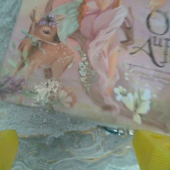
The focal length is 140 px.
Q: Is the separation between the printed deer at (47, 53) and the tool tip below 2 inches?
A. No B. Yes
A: A.
